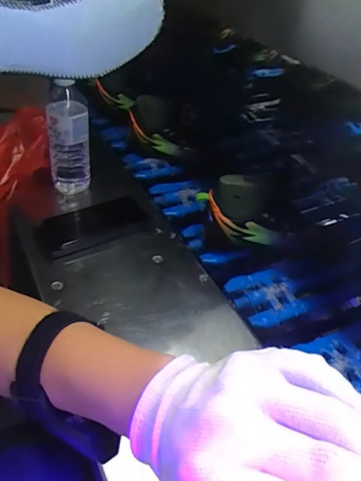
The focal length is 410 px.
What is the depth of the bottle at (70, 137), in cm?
70.0
